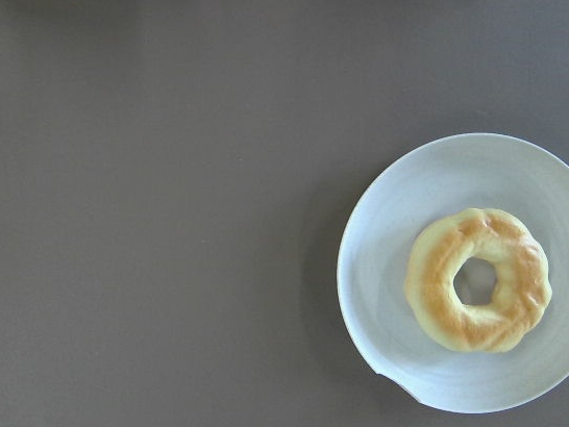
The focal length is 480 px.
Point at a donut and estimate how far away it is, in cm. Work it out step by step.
Location: (491, 234)
Edge pixels: (406, 278), (548, 282)
Apparent size = sqrt((548 - 406)^2 + (282 - 278)^2) = 142 px
True size: about 10.1 cm
Distance from the camera = focal length * true size / apparent size = 480 * 10.1 / 142 = 34.1 cm
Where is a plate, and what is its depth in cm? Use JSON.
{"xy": [454, 174], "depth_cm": 36.0}
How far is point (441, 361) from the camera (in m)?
0.357
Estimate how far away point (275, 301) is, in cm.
35.9
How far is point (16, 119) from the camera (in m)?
0.352
